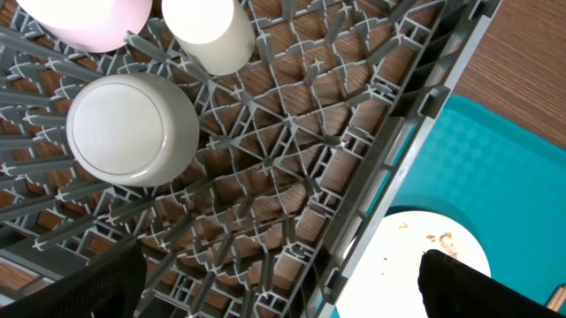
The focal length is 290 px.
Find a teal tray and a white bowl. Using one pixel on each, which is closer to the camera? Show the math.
Teal tray: at (486, 177), depth ≈ 35.1 cm
White bowl: at (133, 118), depth ≈ 25.0 cm
Comparison: 25.0 < 35.1
Closer to the camera: white bowl
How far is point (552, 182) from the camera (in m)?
0.352
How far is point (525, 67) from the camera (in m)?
0.343
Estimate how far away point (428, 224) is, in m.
0.347
